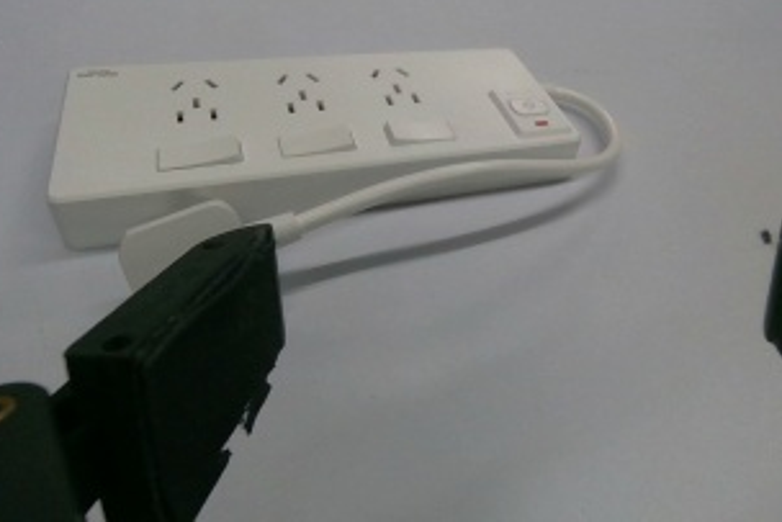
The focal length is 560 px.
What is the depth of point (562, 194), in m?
0.269
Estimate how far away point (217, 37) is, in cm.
32.1
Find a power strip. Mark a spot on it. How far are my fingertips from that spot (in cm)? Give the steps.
Where the fingertips would meet: at (513, 250), depth ≈ 11.4 cm
Power strip: at (266, 135), depth ≈ 22.7 cm
Ahead = object depth − fingertip depth = 22.7 − 11.4 = 11.3 cm
Right of the fingertips ≈ -9.1 cm
Down from the fingertips ≈ -4.0 cm
Total distance = √(ahead² + right² + down²) = √(11.3² + (-9.1)² + (-4.0)²) = 15.0 cm
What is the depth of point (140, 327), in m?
0.064
